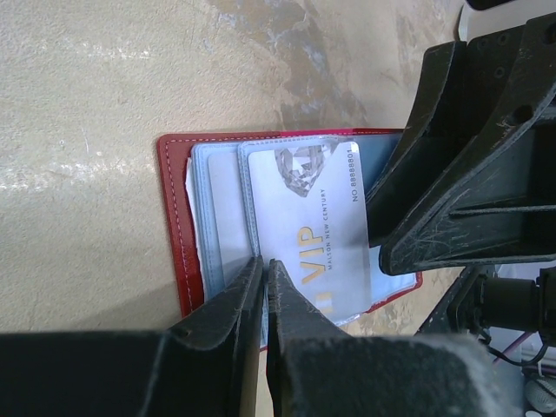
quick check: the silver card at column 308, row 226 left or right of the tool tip right
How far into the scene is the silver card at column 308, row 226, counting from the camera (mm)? 154 mm
